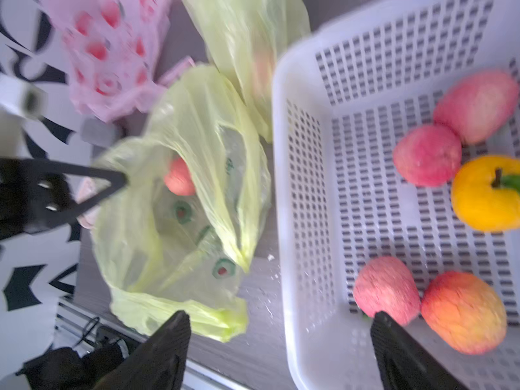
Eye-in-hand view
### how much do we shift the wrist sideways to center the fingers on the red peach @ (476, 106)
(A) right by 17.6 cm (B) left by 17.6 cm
(A)

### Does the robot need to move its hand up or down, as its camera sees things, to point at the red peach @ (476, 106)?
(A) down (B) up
(B)

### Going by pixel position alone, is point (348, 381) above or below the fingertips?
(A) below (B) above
(A)

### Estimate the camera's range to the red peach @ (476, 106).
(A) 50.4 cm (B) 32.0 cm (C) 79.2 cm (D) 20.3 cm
(D)

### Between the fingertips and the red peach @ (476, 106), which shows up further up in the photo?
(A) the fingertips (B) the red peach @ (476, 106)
(B)

